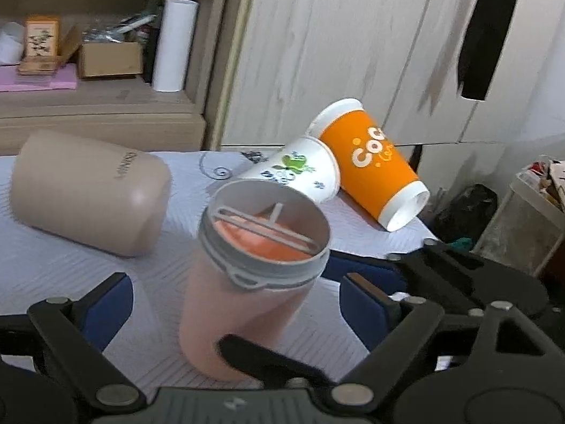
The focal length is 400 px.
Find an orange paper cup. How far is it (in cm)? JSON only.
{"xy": [377, 177], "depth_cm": 37.7}
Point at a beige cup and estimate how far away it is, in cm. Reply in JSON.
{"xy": [97, 194], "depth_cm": 25.2}
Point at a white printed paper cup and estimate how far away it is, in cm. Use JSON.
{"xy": [306, 165], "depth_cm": 33.6}
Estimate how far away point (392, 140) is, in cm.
88.3
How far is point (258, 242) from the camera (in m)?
0.17
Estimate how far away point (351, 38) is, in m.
0.67
